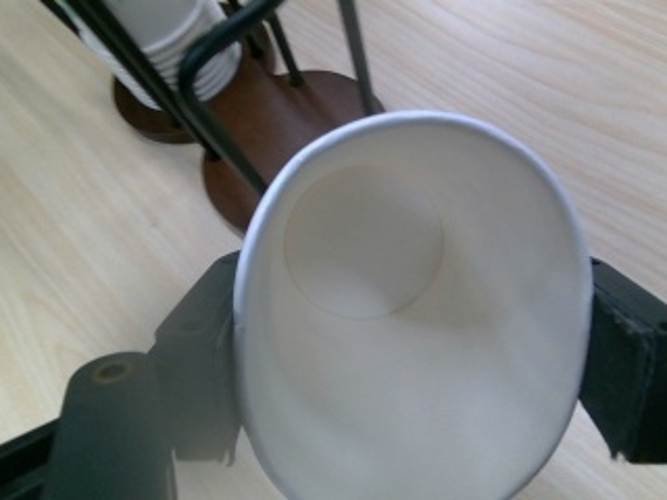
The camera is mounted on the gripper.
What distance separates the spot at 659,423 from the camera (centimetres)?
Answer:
6.5
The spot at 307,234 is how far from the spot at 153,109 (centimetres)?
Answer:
19.4
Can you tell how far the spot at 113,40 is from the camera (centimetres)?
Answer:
18.6
